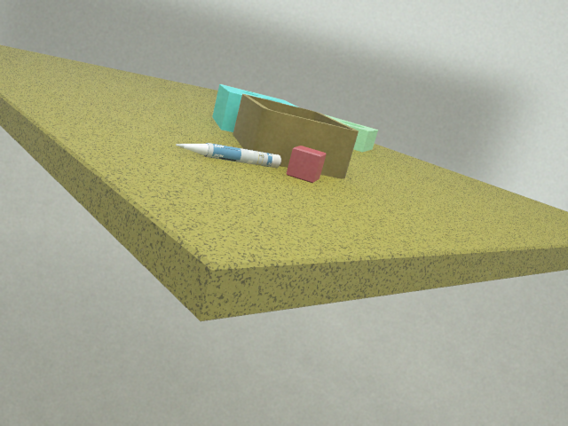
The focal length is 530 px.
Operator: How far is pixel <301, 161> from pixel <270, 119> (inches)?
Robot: 2.4 inches
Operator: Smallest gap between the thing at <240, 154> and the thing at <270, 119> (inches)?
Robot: 0.3 inches
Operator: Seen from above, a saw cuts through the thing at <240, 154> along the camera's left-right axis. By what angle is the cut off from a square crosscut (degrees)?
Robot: 59 deg
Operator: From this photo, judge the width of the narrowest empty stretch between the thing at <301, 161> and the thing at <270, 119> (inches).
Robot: 0.7 inches
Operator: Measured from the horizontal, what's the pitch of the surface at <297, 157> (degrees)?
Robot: 90 deg
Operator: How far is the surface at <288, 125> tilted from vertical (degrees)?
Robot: 0 deg
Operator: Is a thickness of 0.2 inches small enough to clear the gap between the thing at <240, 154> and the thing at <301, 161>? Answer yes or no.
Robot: yes
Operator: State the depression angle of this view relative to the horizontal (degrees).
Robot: 15 deg
